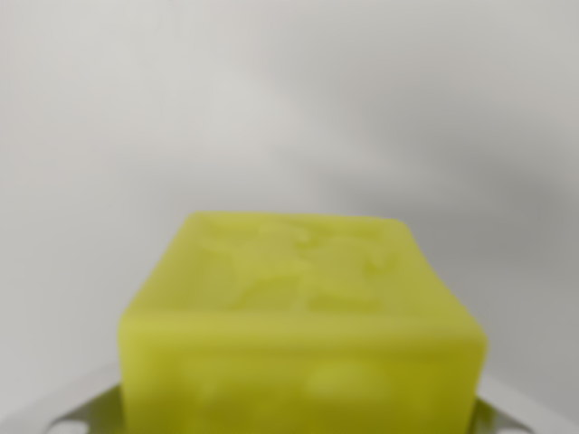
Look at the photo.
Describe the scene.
A blurry yellow-green block-like object fills the lower middle of the view, very close to the camera. Behind it is a plain pale grey or white surface with soft shadows. Small parts of something dark and grey show at the bottom on either side of the object.
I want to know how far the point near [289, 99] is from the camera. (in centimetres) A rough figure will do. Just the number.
21
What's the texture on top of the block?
Faint, uneven raised shapes
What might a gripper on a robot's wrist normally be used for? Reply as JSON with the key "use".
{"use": "grasping and holding objects"}
